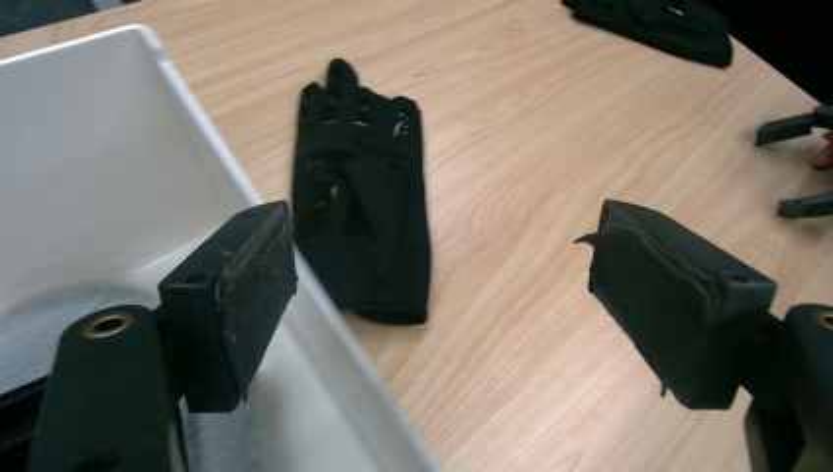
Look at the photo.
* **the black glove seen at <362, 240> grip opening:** 90 millimeters
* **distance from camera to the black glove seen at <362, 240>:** 278 millimeters
